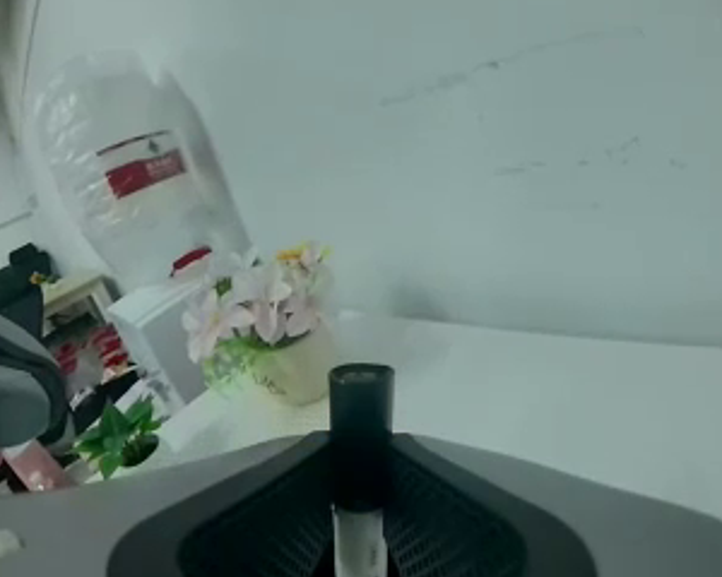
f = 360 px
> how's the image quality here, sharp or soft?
soft and a bit blurry
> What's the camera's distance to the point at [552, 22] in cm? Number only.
26.5
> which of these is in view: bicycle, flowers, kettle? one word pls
flowers
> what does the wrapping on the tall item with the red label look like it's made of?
It looks like clear plastic.
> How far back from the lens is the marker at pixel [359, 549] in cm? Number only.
10.6
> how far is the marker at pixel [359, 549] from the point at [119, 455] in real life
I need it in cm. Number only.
30.6
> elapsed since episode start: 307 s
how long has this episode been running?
307 s
